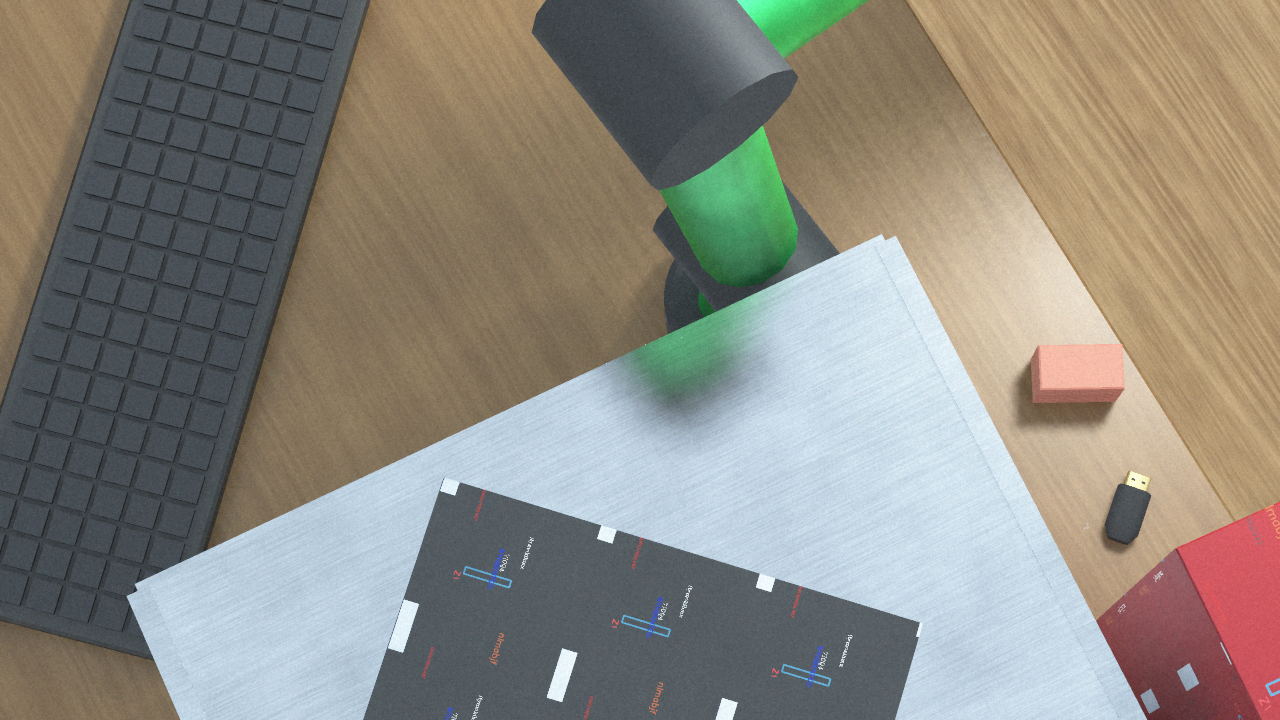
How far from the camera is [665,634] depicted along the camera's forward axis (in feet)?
3.824

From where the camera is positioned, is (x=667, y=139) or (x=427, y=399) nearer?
(x=667, y=139)

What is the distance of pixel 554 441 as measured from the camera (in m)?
1.200

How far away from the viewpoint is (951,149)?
150.6 cm

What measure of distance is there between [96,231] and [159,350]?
0.257 ft

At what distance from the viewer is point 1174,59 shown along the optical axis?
2289mm

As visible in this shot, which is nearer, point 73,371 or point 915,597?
point 915,597

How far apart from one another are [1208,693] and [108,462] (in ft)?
1.996

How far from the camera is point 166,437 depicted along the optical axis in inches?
57.48

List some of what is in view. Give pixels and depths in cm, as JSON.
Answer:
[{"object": "plug", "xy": [1128, 508], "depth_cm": 144.7}, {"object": "block", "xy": [1077, 373], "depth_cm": 144.1}]

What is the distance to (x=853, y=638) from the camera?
45.81 inches

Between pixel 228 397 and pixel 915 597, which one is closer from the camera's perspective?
pixel 915 597

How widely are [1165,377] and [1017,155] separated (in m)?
0.224

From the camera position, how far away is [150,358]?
1470 millimetres

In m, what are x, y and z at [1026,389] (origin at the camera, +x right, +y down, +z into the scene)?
(0.211, 0.016, 1.475)

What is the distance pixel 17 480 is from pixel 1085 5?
116.6 cm

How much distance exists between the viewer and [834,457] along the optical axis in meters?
1.196

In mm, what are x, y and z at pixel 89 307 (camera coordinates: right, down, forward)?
(-301, -29, 1477)
